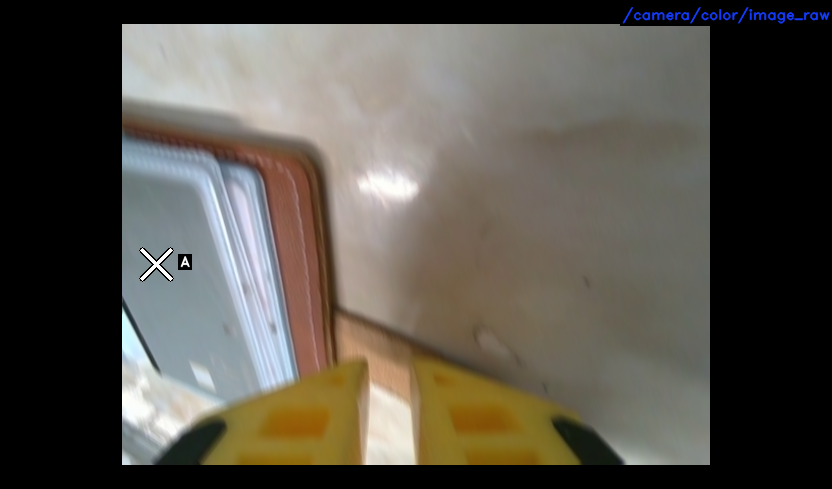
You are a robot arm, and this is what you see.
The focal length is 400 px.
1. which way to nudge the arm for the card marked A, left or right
Left
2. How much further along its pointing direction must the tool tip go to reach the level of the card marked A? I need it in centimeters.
Approx. 2.5 cm
